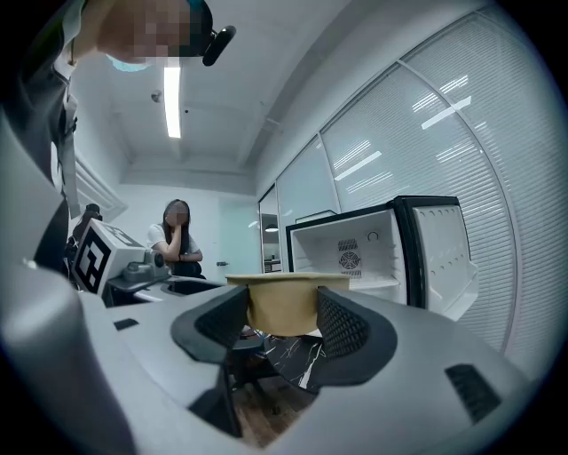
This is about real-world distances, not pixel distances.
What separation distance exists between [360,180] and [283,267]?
4.838 feet

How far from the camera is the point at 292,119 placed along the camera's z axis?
5.910 ft

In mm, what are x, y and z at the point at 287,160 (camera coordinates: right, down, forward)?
(23, -955, 1933)

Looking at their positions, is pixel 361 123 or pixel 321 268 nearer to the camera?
pixel 321 268

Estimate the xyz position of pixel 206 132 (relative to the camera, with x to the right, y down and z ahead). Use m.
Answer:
(-1.560, -1.771, 2.108)

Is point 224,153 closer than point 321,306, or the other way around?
point 321,306

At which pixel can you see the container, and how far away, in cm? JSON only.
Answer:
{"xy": [284, 302], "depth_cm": 8.9}

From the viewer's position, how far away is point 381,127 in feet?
2.471

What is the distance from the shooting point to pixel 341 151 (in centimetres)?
110.1

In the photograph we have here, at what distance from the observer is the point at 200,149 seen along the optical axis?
8.042 feet

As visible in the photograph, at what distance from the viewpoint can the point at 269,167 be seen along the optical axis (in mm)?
2472

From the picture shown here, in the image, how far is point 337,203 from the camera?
1130 millimetres

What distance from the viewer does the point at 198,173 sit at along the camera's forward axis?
2508 millimetres

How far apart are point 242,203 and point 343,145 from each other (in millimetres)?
2326

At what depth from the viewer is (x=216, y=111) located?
1.753 meters

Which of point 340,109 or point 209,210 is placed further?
point 209,210

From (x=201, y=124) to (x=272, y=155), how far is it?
149.7cm

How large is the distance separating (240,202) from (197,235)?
3.713ft
